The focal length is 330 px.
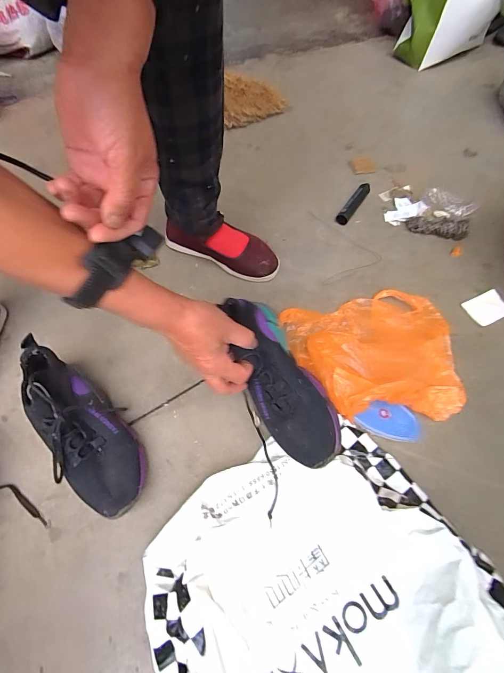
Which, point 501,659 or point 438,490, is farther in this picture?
point 438,490

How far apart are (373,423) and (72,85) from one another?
496 mm

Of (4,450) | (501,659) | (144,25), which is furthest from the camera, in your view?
(4,450)

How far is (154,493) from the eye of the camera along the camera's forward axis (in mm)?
443

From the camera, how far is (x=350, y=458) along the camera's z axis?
41.3cm

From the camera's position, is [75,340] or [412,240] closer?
[75,340]

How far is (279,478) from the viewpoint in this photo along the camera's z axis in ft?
1.413

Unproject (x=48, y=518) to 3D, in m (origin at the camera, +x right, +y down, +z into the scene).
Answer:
(-0.264, 0.235, 0.429)

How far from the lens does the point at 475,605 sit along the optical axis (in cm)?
30.1

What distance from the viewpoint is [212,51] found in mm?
364

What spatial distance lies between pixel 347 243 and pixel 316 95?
599mm

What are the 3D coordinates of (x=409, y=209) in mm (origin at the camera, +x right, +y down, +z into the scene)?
(331, -267, 696)

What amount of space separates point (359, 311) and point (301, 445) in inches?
11.02

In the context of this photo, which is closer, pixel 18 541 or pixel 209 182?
pixel 18 541

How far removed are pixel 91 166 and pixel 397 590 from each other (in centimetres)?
51.8

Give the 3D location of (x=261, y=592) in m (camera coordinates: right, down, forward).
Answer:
(0.011, 0.294, 0.380)

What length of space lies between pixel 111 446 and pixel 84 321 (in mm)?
242

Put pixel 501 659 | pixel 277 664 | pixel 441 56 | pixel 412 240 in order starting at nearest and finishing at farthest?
pixel 501 659 → pixel 277 664 → pixel 412 240 → pixel 441 56

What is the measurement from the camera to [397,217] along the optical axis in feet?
2.269

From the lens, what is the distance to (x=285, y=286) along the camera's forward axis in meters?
0.616

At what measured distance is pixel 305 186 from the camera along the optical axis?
0.762 m

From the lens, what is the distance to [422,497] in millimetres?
426

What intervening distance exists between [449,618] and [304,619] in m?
0.148
